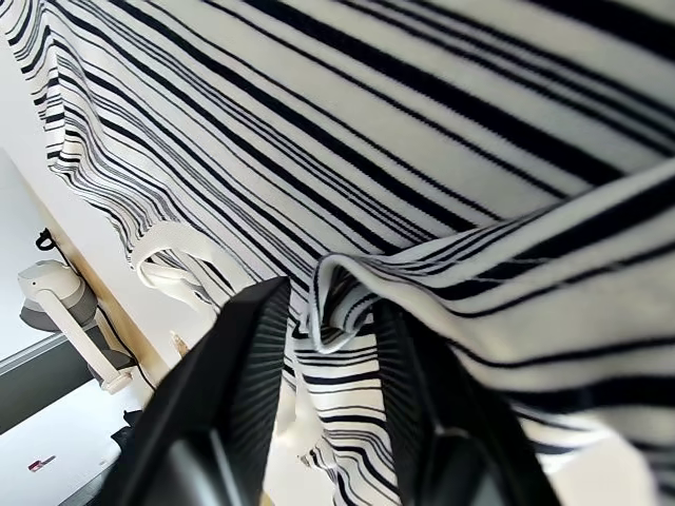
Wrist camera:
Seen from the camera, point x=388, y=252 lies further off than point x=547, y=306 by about 2.3 cm.
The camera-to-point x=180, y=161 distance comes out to 13.7 cm.
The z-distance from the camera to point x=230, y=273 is 15.4 cm.
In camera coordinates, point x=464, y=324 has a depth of 6.9 cm.
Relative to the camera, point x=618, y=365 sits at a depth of 6.5 cm.
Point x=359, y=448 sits 14.0 cm from the camera.
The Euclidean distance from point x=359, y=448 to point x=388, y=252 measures 9.8 cm.
